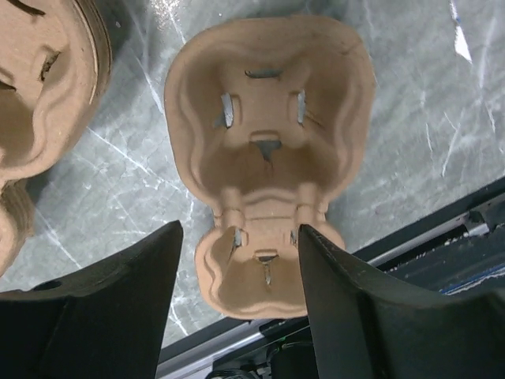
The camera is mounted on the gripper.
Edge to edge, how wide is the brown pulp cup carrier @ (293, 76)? about 10.2 cm
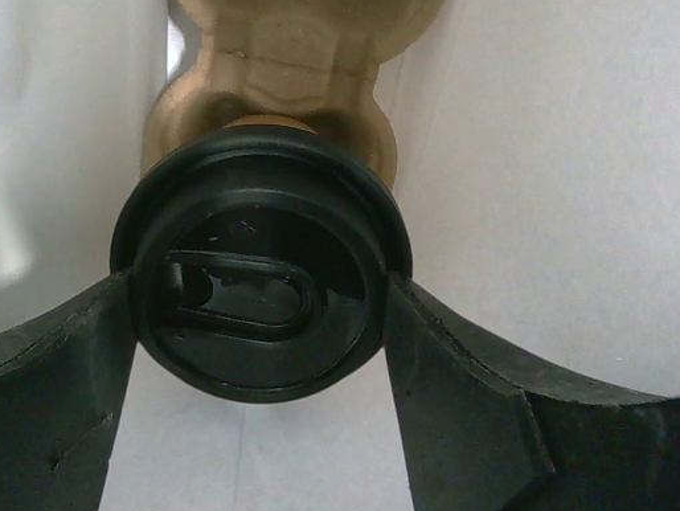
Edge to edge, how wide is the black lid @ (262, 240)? about 7.8 cm
